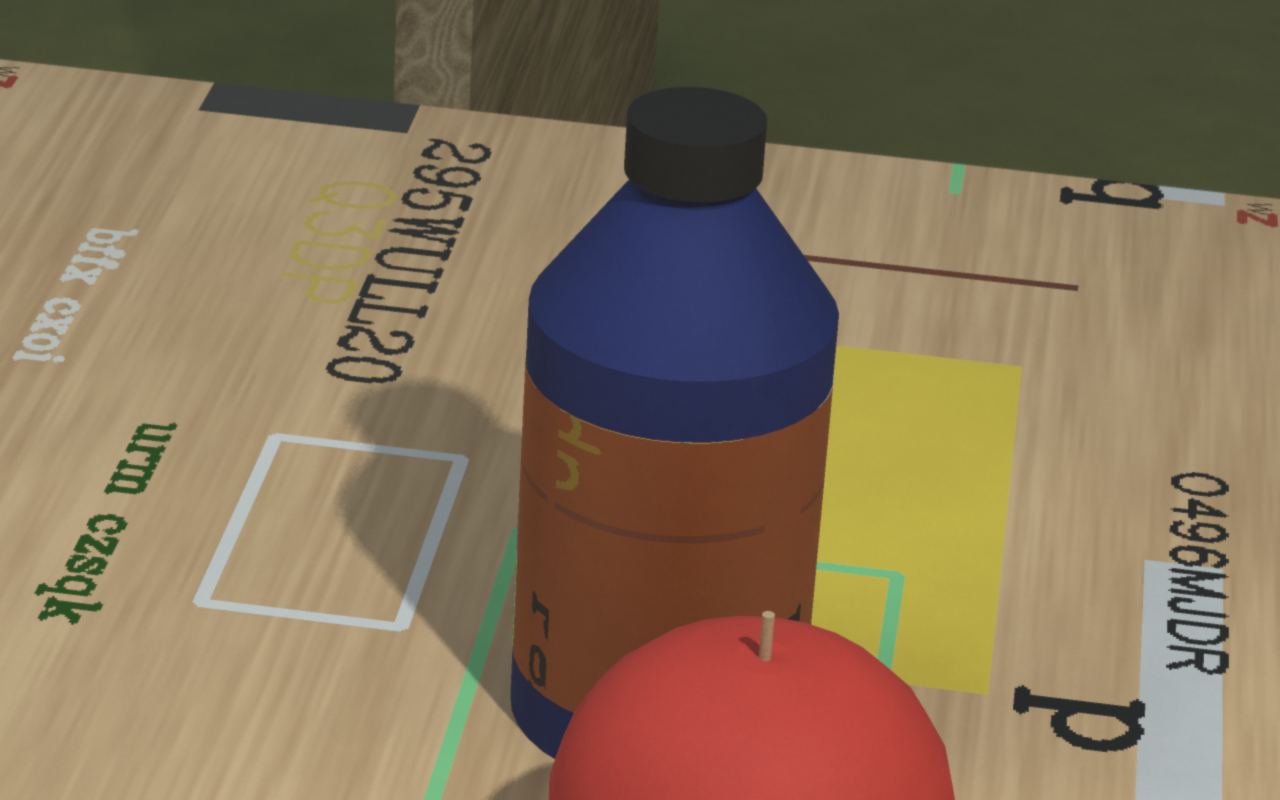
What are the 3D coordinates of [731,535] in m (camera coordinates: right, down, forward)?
(0.020, 0.029, 0.815)

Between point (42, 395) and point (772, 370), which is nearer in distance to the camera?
point (772, 370)

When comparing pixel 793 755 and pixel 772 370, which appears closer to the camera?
pixel 793 755

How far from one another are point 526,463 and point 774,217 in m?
0.079

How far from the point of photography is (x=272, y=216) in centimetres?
108.3

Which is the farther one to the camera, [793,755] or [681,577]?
[681,577]

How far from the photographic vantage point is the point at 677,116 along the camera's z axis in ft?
2.627

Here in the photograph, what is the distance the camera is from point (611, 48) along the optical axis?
2.314 meters

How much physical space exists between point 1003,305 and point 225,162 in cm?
23.5

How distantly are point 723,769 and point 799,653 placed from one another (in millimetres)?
34

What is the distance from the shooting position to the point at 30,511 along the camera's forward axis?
0.934m

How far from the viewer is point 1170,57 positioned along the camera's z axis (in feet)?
9.003

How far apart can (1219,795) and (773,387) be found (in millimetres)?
148

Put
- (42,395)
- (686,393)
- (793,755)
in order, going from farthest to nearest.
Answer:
(42,395) > (686,393) > (793,755)

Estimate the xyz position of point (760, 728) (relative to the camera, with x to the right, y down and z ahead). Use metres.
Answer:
(0.024, 0.064, 0.736)

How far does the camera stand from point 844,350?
1031 mm

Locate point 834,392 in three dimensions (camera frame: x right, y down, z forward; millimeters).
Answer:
(52, -2, 1010)

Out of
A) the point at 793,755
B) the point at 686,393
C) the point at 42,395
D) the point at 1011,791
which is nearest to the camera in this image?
the point at 793,755

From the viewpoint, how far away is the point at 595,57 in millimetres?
2235

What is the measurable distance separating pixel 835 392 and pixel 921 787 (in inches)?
10.80

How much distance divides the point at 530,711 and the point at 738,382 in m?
0.105

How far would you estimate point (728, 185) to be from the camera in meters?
0.795

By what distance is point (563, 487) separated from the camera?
81.9 cm
